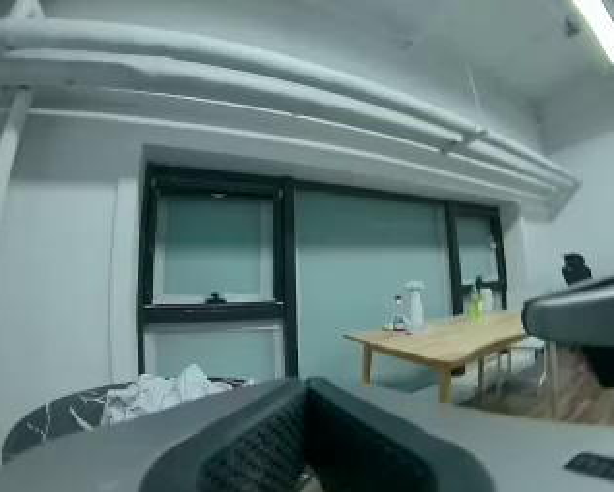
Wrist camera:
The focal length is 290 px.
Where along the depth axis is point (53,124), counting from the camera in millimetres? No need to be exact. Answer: 1141mm
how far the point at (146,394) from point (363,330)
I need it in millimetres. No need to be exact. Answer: 1757mm
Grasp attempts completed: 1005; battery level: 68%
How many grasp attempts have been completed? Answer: 1005 attempts
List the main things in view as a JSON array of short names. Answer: ["windows", "overhead pipes", "table", "vase with flowers", "bottles", "crumpled white cloth or paper", "black marble-patterned surface", "gripper", "ceiling light"]
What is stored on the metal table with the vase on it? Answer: The table is wooden, not metal; it holds a vase and some bottles.
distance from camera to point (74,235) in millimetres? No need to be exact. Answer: 1157mm
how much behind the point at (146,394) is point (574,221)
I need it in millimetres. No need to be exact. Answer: 2445mm
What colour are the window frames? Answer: Black
